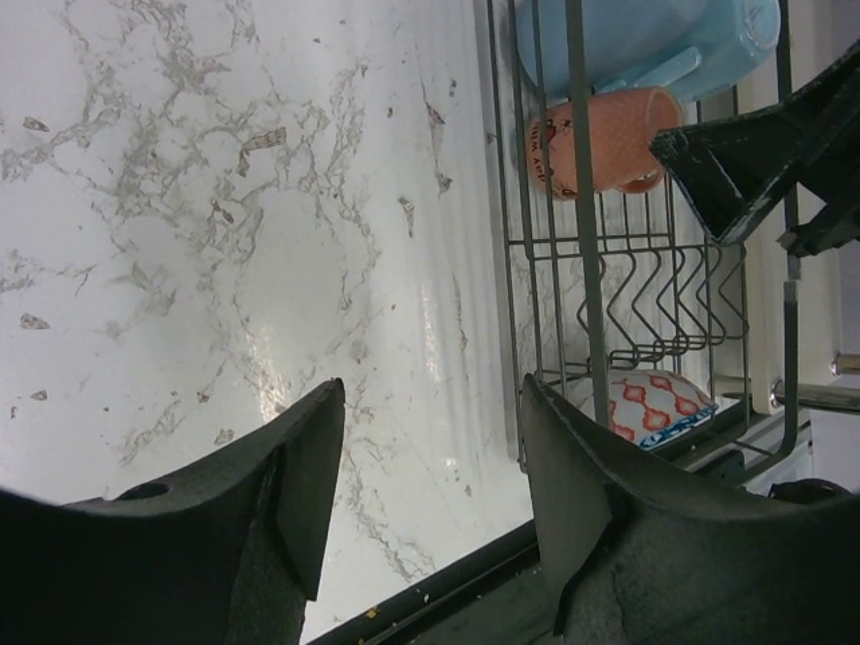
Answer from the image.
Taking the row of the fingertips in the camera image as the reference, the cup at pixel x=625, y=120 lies above it.
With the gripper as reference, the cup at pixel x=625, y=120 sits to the right.
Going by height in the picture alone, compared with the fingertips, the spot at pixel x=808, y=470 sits lower.
